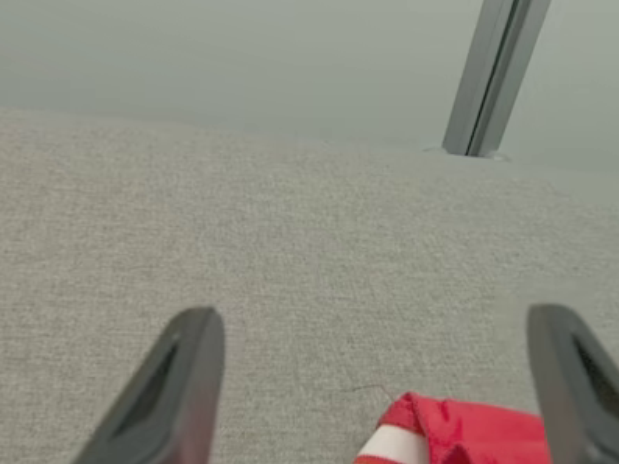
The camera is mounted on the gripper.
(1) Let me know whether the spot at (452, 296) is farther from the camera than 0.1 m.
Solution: Yes
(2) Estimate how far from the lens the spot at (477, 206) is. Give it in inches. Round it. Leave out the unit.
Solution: 16
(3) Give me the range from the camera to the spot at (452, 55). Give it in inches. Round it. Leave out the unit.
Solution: 29
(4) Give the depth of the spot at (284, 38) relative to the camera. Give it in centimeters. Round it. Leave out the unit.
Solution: 71
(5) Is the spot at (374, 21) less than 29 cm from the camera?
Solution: No
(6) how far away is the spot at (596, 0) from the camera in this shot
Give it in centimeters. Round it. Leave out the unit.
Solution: 73
